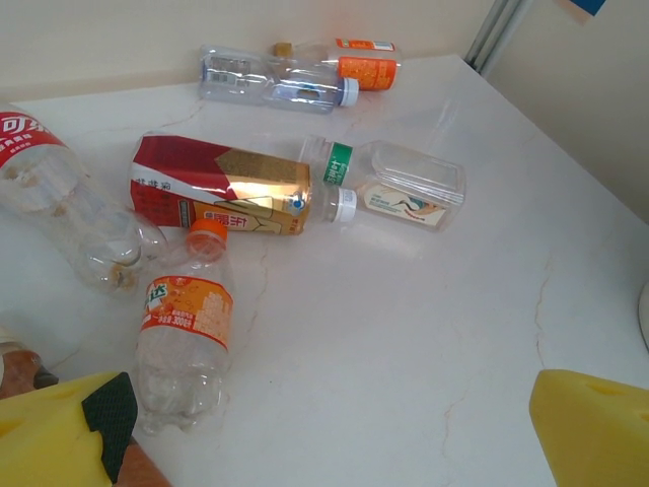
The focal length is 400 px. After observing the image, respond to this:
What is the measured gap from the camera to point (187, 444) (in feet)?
0.824

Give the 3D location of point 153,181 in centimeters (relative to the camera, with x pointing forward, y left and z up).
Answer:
(29.4, 12.7, 4.6)

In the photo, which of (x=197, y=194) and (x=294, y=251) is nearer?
(x=197, y=194)

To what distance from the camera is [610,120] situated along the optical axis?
1.885 feet

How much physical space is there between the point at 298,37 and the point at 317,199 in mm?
266

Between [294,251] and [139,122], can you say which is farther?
[139,122]

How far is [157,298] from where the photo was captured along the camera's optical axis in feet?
0.822

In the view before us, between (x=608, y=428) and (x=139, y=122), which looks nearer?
(x=608, y=428)

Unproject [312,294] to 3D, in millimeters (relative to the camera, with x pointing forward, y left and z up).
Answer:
(336, 10, -44)

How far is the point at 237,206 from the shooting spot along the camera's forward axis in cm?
31.3

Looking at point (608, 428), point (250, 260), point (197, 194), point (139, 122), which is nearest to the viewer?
point (608, 428)

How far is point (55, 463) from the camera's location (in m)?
0.068

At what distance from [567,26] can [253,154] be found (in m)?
0.552

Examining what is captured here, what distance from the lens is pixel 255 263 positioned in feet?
1.122

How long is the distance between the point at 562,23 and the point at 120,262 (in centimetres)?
68.3

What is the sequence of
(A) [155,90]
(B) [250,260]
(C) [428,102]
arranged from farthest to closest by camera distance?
1. (C) [428,102]
2. (A) [155,90]
3. (B) [250,260]

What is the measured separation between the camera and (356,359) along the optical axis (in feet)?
1.021

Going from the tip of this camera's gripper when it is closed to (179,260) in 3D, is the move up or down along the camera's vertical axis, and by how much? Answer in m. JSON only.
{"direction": "up", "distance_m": 0.023}

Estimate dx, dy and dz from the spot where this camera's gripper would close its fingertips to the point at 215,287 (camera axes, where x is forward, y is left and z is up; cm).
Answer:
(17.4, 7.5, 0.5)

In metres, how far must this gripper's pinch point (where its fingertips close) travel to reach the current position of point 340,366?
0.220

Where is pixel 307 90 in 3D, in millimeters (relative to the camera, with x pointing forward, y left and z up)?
(458, 20, 175)

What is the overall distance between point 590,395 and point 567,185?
0.530m

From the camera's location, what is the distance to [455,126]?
541 millimetres

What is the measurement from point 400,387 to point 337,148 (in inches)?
8.63

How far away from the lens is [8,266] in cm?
29.0

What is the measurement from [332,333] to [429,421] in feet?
0.319

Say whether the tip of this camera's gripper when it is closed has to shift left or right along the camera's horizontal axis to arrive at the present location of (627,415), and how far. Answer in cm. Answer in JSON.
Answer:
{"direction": "right", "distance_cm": 5.1}
